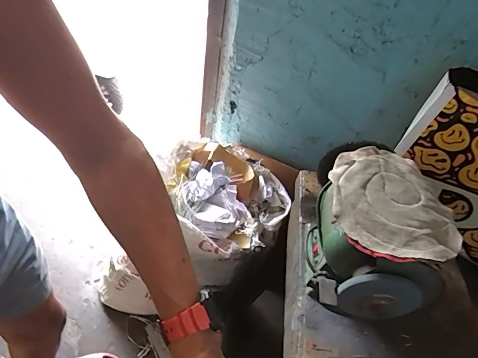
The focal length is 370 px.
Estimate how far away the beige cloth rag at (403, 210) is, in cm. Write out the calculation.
Opposite edges: (332, 190), (462, 236)
True span ≈ 20.0 cm
Span in pixels = sqrt((462 - 332)^2 + (236 - 190)^2) = 138 px
Depth = focal length * true span / span in pixels = 370 * 20.0 / 138 = 53.6 cm
